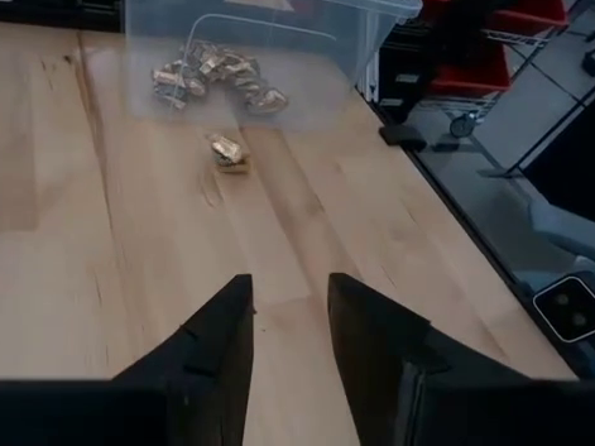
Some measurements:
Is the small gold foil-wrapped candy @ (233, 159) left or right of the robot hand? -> Left.
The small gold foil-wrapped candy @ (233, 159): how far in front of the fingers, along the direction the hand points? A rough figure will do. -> About 10 in.
